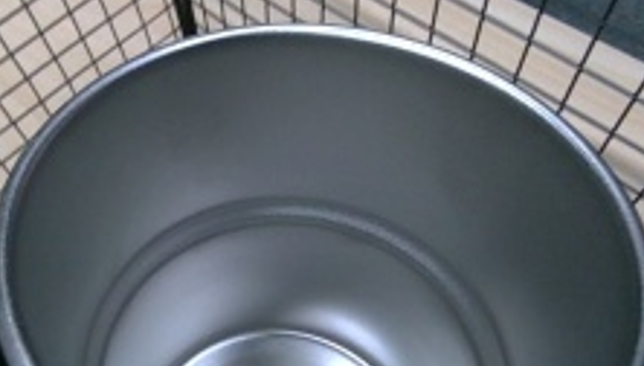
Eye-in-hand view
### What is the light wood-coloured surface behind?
Behind the black wire grid.

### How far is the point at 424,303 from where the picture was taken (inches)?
About 4.3 in

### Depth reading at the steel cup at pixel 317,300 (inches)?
About 5.0 in

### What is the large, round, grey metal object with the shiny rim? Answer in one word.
Container

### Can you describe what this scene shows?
A large, round, grey metal container fills most of the view, seen from above so its inside shows. Behind it is a black wire grid, with a light wood-coloured surface visible through the gaps.

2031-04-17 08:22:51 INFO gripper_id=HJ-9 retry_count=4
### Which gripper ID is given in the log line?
The gripper ID is HJ-9.

